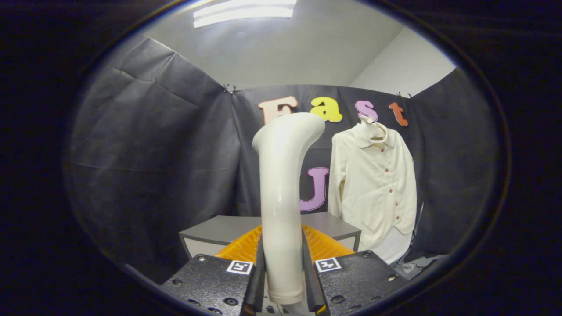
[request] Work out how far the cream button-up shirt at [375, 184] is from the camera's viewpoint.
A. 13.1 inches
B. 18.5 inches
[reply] B.
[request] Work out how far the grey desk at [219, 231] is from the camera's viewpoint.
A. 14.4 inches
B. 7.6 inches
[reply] A.
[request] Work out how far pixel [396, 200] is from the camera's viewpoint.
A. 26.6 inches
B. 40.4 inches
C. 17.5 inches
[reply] C.
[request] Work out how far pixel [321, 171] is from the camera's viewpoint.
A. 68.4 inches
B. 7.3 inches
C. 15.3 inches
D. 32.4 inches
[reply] D.
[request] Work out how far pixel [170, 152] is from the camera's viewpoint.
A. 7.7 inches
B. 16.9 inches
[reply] B.
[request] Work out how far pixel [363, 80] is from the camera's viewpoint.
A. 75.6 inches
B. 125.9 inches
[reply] A.
